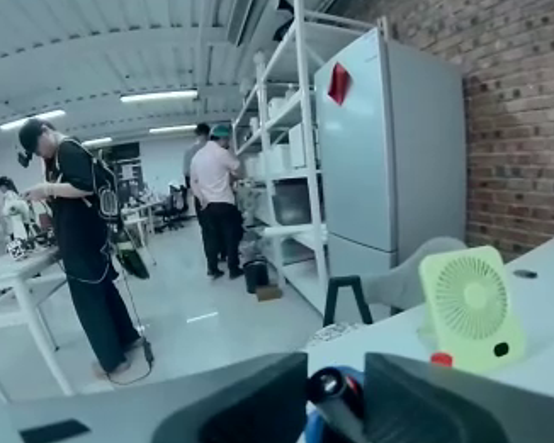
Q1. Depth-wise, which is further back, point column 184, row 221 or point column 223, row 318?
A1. point column 184, row 221

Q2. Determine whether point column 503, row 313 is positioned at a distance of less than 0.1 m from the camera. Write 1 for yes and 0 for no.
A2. 0

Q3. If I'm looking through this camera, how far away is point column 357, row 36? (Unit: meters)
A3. ~1.35 m

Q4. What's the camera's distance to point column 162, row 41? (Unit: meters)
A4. ~2.65 m

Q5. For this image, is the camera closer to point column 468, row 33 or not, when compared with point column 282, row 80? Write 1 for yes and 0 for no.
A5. 1

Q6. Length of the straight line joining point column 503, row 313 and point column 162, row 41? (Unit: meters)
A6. ~3.66 m

